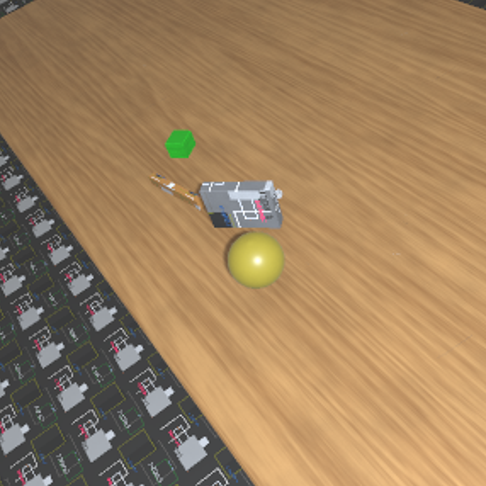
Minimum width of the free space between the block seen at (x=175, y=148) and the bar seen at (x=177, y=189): 41 millimetres
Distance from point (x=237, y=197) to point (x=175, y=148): 176 millimetres
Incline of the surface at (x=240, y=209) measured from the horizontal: 90°
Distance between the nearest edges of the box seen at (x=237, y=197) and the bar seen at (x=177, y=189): 30 millimetres
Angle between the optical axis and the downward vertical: 45°
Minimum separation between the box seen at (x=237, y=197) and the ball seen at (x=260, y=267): 40 millimetres
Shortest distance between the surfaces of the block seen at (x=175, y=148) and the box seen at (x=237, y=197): 127 millimetres
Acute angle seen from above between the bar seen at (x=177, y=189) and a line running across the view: 44°
